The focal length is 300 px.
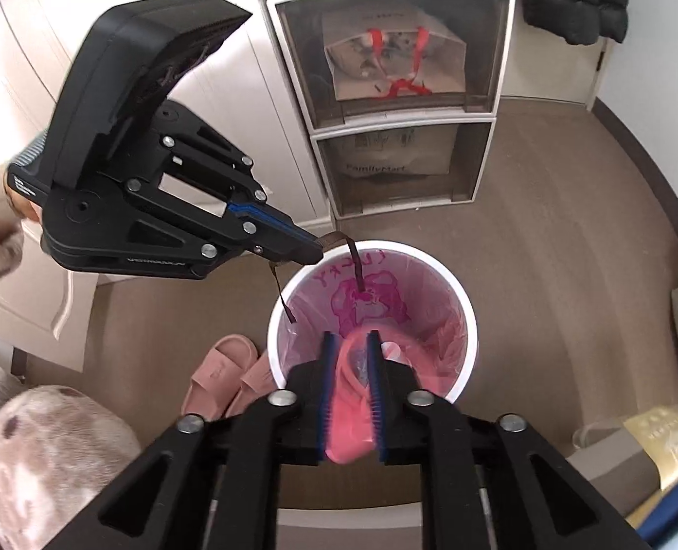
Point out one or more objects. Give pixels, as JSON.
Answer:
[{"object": "brown strap", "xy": [355, 265]}]

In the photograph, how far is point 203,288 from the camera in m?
0.758

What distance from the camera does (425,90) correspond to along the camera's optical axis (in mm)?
505

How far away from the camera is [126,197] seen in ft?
0.347

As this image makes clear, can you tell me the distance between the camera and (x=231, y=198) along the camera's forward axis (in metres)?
0.151

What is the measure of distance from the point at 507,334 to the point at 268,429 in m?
0.635

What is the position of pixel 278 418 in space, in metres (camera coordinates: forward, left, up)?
(0.075, 0.017, -0.040)

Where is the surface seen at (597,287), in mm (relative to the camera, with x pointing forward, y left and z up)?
(554, -666, -34)

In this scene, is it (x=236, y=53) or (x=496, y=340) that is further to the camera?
(x=496, y=340)

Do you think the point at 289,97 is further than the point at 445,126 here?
No

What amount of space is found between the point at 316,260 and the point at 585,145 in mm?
1209

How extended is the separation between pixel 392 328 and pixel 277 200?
0.354 m

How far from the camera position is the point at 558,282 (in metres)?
0.588

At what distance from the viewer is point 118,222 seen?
9.7cm

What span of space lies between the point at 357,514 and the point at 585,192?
3.344 feet

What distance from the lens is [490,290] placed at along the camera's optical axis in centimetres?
62.0

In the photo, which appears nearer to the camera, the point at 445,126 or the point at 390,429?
the point at 390,429

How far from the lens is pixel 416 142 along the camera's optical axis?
64.6 cm
